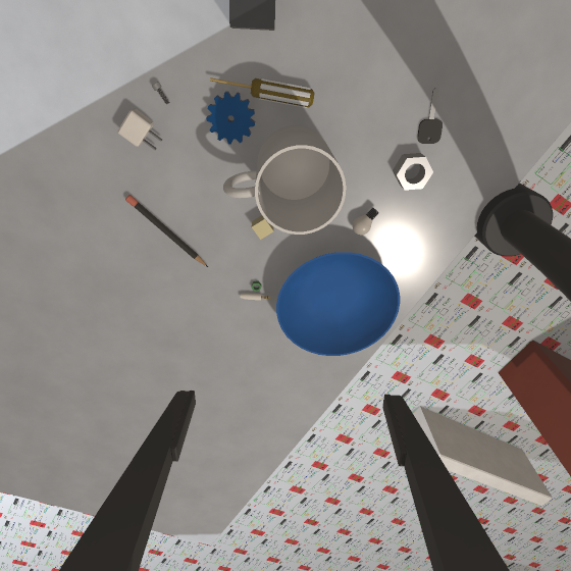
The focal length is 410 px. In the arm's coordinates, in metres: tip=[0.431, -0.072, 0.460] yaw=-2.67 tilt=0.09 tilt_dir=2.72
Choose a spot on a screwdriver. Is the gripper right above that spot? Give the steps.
Screwdriver: pixel (277, 92)
Spot straight below the gripper: (274, 147)
Error right in the image ≈ 0.004 m
Error up in the image ≈ 0.061 m
Image right, in the arm's axes = (cos(yaw), sin(yaw)) = (cos(-2.67), sin(-2.67)) = (-0.891, -0.454)
Image up, in the arm's axes = (-sin(yaw), cos(yaw)) = (0.454, -0.891)
Move = error right × image right + error up × image up = 0.004 × (-0.891, -0.454) + 0.061 × (0.454, -0.891) = (0.024, -0.056) m
Target = tip + move = (0.431, -0.072) + (0.024, -0.056) = (0.455, -0.128) m
Distance to move = √(0.024² + (-0.056)²) = 0.061 m
Lined up (within 0.02 m)? 0.061 ≥ 0.02, so no
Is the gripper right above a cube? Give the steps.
Cube: pixel (262, 227)
Spot straight below the gripper: (274, 147)
Error right in the image ≈ -0.016 m
Error up in the image ≈ -0.095 m
Image right, in the arm's axes = (cos(yaw), sin(yaw)) = (cos(-2.67), sin(-2.67)) = (-0.891, -0.454)
Image up, in the arm's axes = (-sin(yaw), cos(yaw)) = (0.454, -0.891)
Move = error right × image right + error up × image up = -0.016 × (-0.891, -0.454) + (-0.095) × (0.454, -0.891) = (-0.029, 0.092) m
Target = tip + move = (0.431, -0.072) + (-0.029, 0.092) = (0.402, 0.020) m
Distance to move = √((-0.029)² + 0.092²) = 0.096 m
Lined up (within 0.02 m)? 0.096 ≥ 0.02, so no
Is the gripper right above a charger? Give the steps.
Charger: pixel (137, 128)
Spot straight below the gripper: (274, 147)
Error right in the image ≈ -0.153 m
Error up in the image ≈ 0.024 m
Image right, in the arm's axes = (cos(yaw), sin(yaw)) = (cos(-2.67), sin(-2.67)) = (-0.891, -0.454)
Image up, in the arm's axes = (-sin(yaw), cos(yaw)) = (0.454, -0.891)
Move = error right × image right + error up × image up = -0.153 × (-0.891, -0.454) + 0.024 × (0.454, -0.891) = (0.147, 0.048) m
Target = tip + move = (0.431, -0.072) + (0.147, 0.048) = (0.578, -0.024) m
Distance to move = √(0.147² + 0.048²) = 0.155 m
Lined up (within 0.02 m)? 0.155 ≥ 0.02, so no
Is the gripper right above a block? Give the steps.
Block: pixel (252, 14)
Spot straight below the gripper: (274, 147)
Error right in the image ≈ -0.020 m
Error up in the image ≈ 0.129 m
Image right, in the arm's axes = (cos(yaw), sin(yaw)) = (cos(-2.67), sin(-2.67)) = (-0.891, -0.454)
Image up, in the arm's axes = (-sin(yaw), cos(yaw)) = (0.454, -0.891)
Move = error right × image right + error up × image up = -0.020 × (-0.891, -0.454) + 0.129 × (0.454, -0.891) = (0.076, -0.106) m
Target = tip + move = (0.431, -0.072) + (0.076, -0.106) = (0.507, -0.178) m
Distance to move = √(0.076² + (-0.106)²) = 0.130 m
Lined up (within 0.02 m)? 0.130 ≥ 0.02, so no
